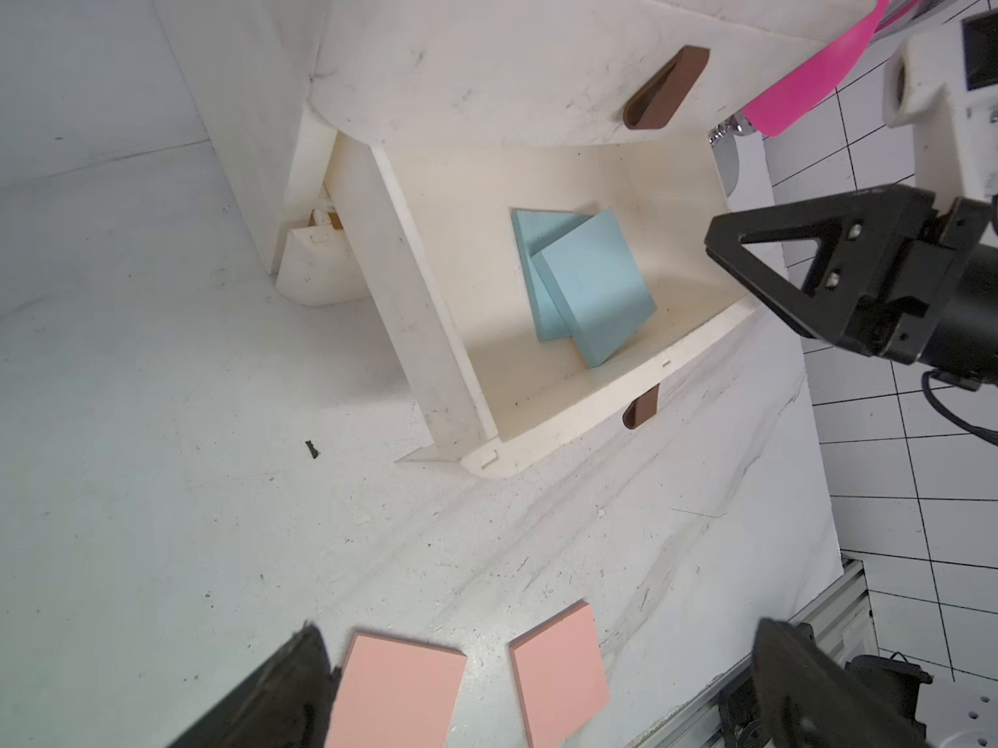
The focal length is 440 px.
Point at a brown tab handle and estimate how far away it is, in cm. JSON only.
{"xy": [652, 104], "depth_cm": 19.8}
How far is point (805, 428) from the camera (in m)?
0.644
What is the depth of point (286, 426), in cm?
26.1
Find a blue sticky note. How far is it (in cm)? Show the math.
Location: (587, 267)
Endpoints: (569, 232), (627, 339)
Apparent span = √((627 − 569)² + (339 − 232)²) = 122 px
Real span ≈ 7.2 cm
Depth = focal length × real span / apparent span = 440 × 7.2 / 122 = 26.0 cm
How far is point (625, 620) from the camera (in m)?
0.398
